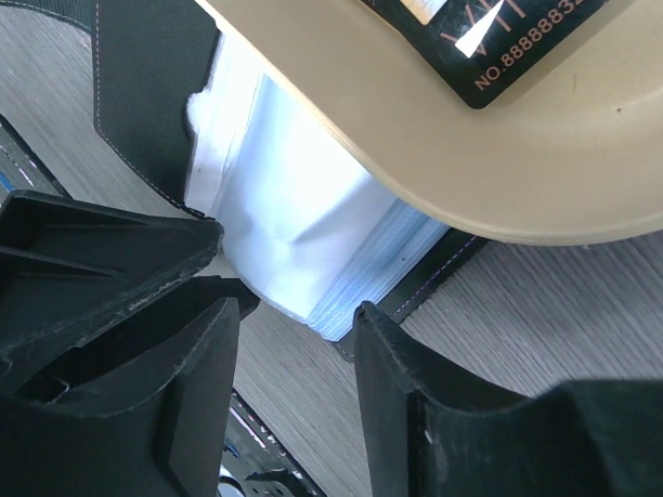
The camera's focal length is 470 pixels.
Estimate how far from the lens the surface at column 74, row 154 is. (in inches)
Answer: around 9.8 inches
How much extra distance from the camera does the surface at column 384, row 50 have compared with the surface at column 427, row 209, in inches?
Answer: around 0.8 inches
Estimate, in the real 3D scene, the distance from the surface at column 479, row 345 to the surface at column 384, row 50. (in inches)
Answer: around 4.0 inches
